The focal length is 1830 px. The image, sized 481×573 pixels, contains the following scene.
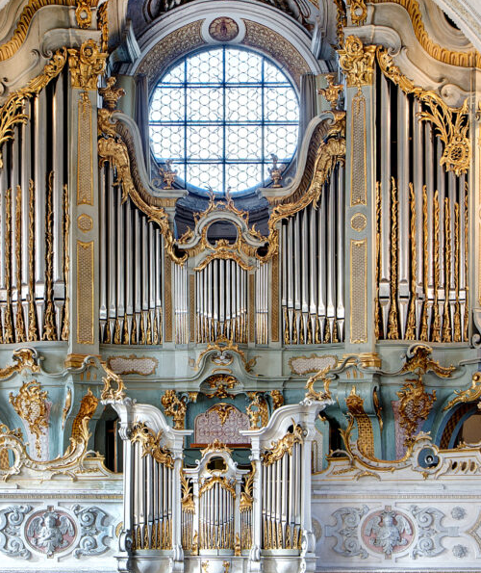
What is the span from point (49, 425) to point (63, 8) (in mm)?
4529

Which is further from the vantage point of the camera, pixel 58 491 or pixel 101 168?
pixel 101 168

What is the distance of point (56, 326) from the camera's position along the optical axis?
63.5ft

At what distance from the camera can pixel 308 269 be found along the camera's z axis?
19699 millimetres

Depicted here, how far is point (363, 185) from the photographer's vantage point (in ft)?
64.4

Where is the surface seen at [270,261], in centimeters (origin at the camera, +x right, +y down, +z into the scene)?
(33, -27, 1976)

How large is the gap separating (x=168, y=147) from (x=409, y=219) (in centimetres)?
316

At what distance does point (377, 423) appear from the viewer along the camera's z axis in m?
19.2

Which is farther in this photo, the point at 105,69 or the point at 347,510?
the point at 105,69

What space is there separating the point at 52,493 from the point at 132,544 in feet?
2.97

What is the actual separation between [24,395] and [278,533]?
4.05 metres

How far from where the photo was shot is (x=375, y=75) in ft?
65.1

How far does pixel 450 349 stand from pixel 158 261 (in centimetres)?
326

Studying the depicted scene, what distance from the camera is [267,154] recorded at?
831 inches

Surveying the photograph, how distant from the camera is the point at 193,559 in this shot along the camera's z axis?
16156 mm

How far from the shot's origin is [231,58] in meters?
21.3

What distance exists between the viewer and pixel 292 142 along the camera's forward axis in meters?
21.1

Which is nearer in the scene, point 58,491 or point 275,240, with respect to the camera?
point 58,491

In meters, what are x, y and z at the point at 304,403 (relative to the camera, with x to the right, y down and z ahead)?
(0.57, 1.03, 16.26)

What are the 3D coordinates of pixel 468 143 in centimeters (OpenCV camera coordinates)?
(245, -153, 1971)

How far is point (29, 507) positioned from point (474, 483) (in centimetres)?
398
